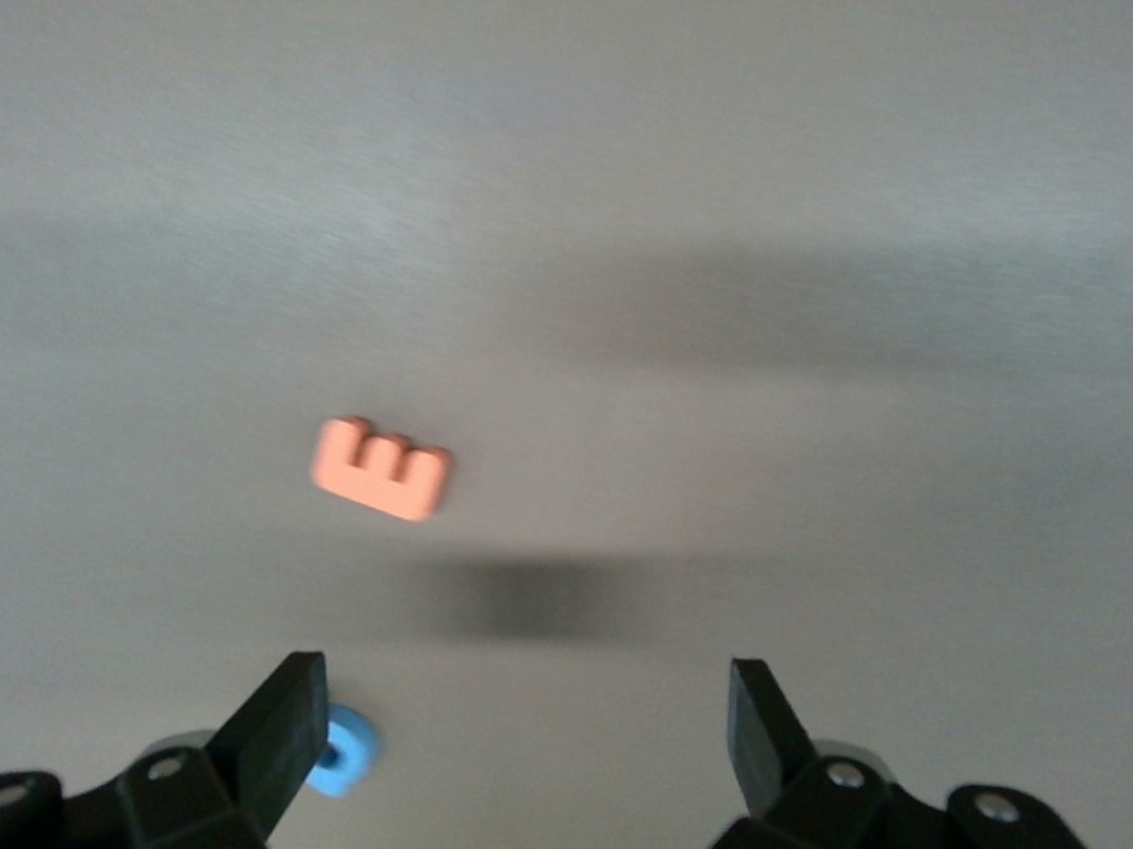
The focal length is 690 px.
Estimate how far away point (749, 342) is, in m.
0.180
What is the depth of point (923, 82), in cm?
16.4
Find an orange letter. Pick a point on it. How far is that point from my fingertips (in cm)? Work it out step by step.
Where the fingertips would meet: pixel (528, 691), depth ≈ 16.4 cm
Orange letter: pixel (381, 467), depth ≈ 18.4 cm
Forward = object depth - fingertip depth = 18.4 - 16.4 = 2.0 cm
Right of the fingertips ≈ -4.1 cm
Down from the fingertips ≈ -5.3 cm
Total distance = √(forward² + right² + down²) = √(2.0² + (-4.1)² + (-5.3)²) = 7.0 cm
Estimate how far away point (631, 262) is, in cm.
17.6
